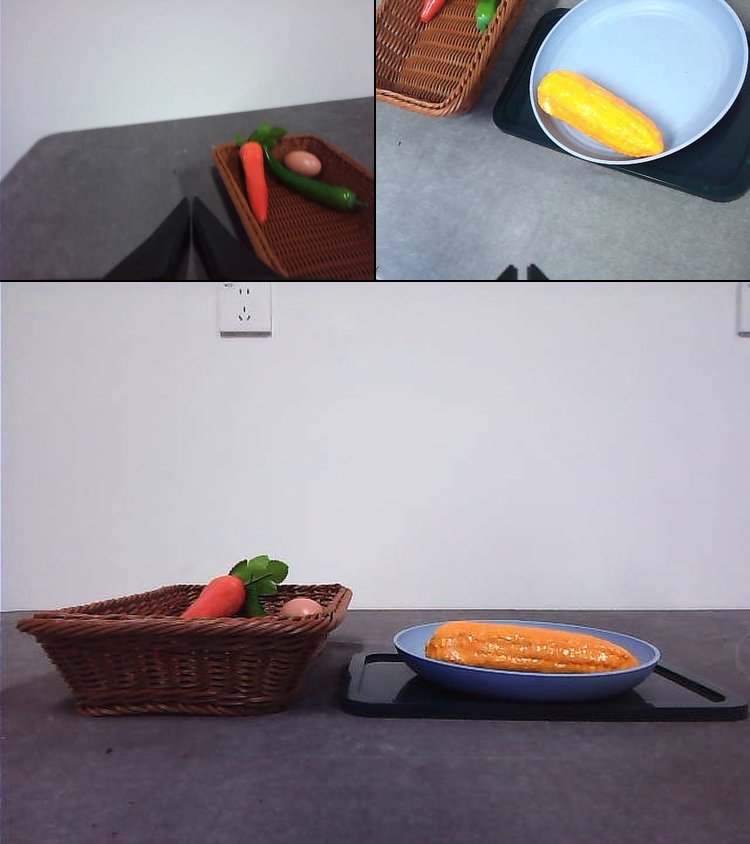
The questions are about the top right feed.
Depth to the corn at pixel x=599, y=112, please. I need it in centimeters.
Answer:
~33.4 cm
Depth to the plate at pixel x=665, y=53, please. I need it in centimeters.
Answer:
~37.6 cm
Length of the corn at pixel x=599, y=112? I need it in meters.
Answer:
~0.129 m
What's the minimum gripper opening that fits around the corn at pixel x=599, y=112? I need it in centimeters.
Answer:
~4.4 cm
